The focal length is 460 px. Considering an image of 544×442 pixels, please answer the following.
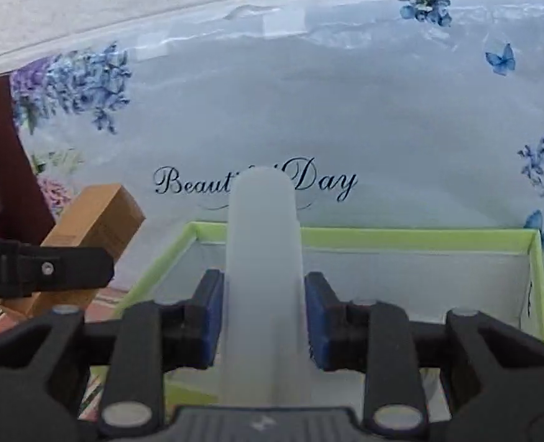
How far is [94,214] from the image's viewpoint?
0.677 ft

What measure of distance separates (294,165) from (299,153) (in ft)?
0.04

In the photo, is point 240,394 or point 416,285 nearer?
point 240,394

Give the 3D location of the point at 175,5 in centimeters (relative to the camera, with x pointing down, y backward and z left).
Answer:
(-16.1, -31.7, 7.3)

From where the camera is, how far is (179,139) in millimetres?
350

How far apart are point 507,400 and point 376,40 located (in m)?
0.25

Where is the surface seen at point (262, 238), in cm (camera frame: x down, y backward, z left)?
(0.6, -15.1, 0.3)

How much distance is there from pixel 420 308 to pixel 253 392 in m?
0.26

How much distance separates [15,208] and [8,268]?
440 millimetres

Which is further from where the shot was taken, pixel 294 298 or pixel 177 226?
pixel 177 226

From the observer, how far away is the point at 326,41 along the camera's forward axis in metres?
0.27

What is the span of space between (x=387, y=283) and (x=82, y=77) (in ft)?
0.98

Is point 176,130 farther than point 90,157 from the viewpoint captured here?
No

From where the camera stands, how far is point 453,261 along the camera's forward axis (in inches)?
12.29

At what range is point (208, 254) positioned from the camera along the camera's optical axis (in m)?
0.40

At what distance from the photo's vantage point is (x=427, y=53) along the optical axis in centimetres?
25.5

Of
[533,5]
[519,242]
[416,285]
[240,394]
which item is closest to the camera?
[240,394]

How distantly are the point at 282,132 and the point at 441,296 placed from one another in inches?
6.71

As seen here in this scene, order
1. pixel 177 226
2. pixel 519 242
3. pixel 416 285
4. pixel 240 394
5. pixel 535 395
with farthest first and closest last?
pixel 177 226, pixel 416 285, pixel 519 242, pixel 240 394, pixel 535 395

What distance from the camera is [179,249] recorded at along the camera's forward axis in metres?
0.37

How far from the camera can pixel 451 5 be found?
23.7 centimetres

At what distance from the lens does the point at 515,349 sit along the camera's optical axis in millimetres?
77

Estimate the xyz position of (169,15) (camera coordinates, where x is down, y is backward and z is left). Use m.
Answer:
(-0.157, -0.323, 0.079)
